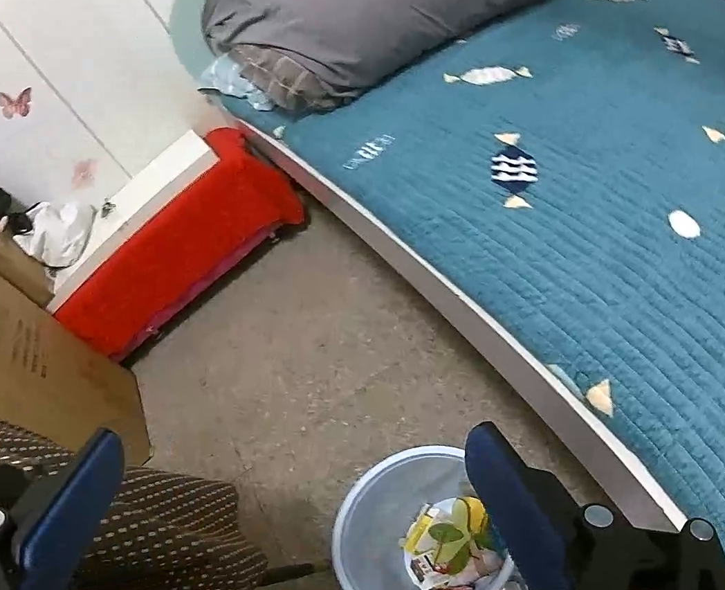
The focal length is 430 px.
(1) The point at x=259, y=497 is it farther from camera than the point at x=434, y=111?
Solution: Yes
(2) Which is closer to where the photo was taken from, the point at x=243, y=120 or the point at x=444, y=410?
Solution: Between the point at x=243, y=120 and the point at x=444, y=410, the lens is nearest to the point at x=444, y=410.
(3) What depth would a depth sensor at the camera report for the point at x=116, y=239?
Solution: Along the camera's viewing axis, the point at x=116, y=239 is 105.6 cm out.
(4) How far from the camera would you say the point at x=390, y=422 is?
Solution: The point at x=390, y=422 is at a depth of 85.8 cm.
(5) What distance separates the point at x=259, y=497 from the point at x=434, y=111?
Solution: In the real scene, the point at x=259, y=497 and the point at x=434, y=111 are separated by 86.3 cm, point to point.
